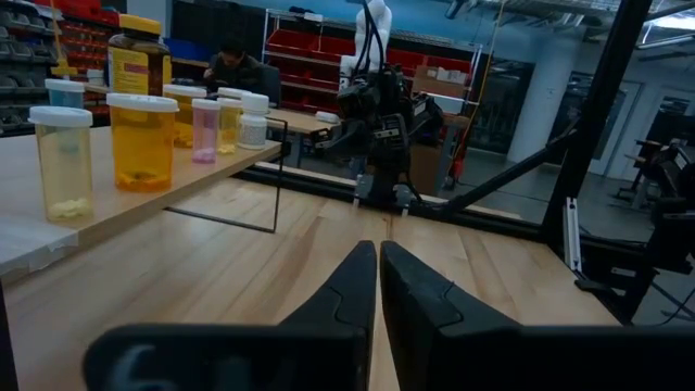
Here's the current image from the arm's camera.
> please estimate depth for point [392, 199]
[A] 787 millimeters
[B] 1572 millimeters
A
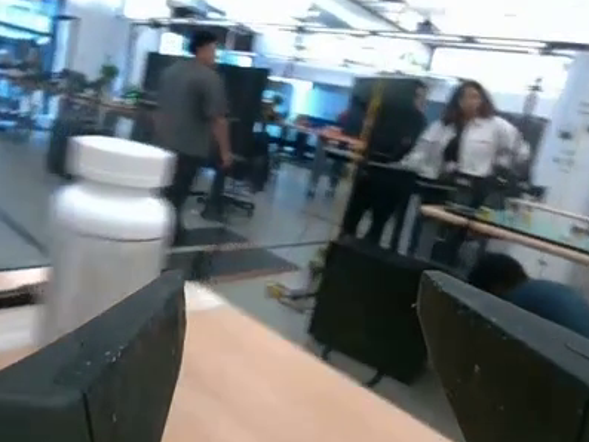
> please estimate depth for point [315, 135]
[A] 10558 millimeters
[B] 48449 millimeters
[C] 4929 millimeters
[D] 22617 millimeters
C
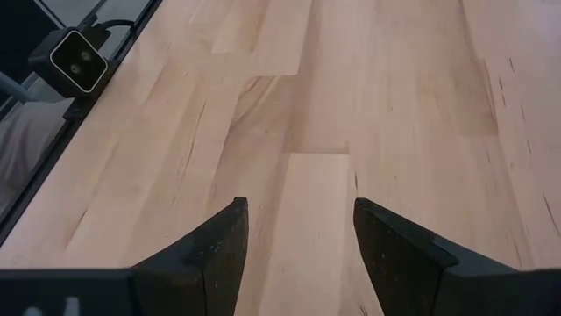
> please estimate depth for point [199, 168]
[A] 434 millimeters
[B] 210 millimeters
B
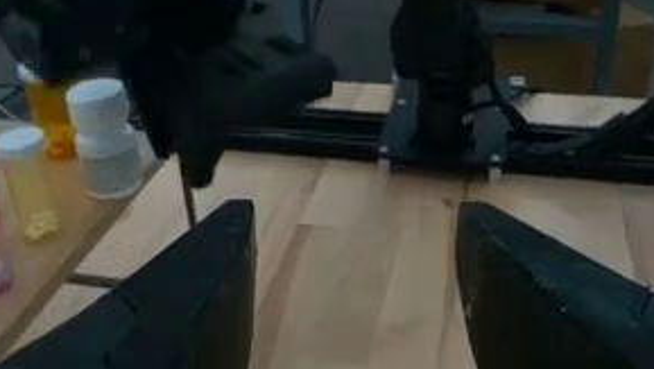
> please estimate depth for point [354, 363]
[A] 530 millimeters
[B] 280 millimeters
A
